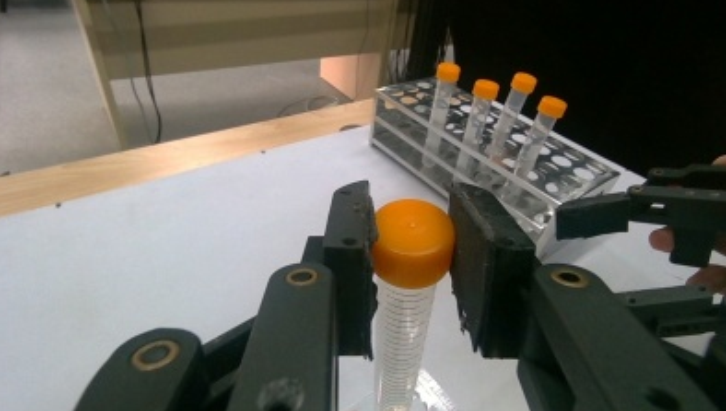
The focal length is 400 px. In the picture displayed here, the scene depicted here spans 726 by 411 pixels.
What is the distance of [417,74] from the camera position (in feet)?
5.31

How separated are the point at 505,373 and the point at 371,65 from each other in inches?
69.88

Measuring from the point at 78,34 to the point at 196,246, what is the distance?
3122 millimetres

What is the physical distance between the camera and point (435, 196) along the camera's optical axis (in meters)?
0.43

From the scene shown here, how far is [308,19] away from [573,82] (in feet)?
3.34

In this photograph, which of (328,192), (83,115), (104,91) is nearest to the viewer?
(328,192)

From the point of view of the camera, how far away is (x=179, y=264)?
324 mm

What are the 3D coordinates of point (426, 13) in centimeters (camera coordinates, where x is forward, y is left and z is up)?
(148.4, -23.6, 71.1)

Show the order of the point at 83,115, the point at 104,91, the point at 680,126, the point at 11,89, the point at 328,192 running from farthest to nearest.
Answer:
the point at 11,89, the point at 83,115, the point at 104,91, the point at 680,126, the point at 328,192

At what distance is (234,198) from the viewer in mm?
396

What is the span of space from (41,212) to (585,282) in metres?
0.43

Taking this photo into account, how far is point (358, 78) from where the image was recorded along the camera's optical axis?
6.458ft

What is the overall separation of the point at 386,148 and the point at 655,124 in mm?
889

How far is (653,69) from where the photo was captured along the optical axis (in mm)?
969

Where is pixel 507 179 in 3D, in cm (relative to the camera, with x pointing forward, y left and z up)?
(35.8, -13.0, 2.3)

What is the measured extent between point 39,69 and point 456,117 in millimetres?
2645

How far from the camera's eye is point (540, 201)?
337 mm

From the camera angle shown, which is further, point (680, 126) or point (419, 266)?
point (680, 126)

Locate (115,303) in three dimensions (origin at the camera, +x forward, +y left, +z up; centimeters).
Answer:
(28.9, 17.9, -7.1)

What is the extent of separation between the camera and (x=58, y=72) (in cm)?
217.3

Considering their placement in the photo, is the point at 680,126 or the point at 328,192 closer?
the point at 328,192

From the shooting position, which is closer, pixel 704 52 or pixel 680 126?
pixel 704 52

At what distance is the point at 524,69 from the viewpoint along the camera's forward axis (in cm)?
130.7
